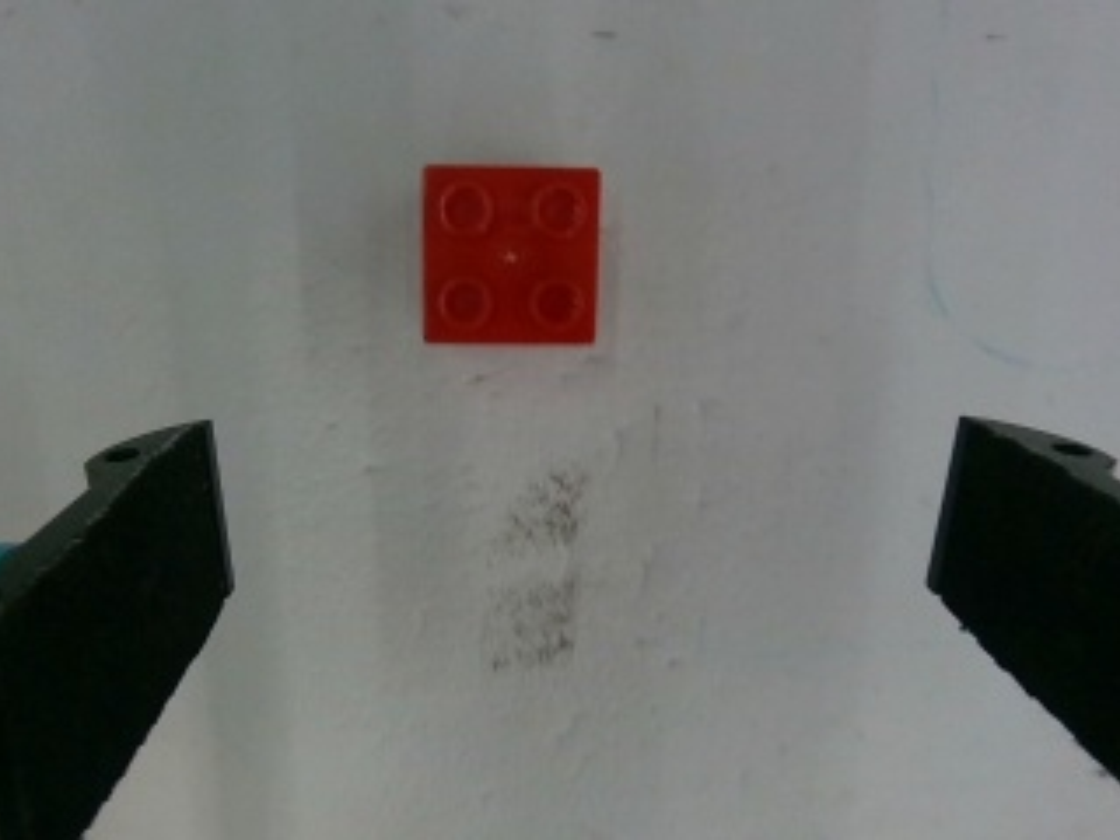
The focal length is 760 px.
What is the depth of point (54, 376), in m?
0.18
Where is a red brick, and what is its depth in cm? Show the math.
Location: (509, 253)
Edges: (512, 166), (512, 344)
Span in the image = 344 − 166 = 178 px
Real span ≈ 3.1 cm
Distance from the camera = focal length × real span ÷ span in the image = 760 × 3.1 ÷ 178 = 13.2 cm
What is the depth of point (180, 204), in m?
0.17
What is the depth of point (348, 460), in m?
0.18
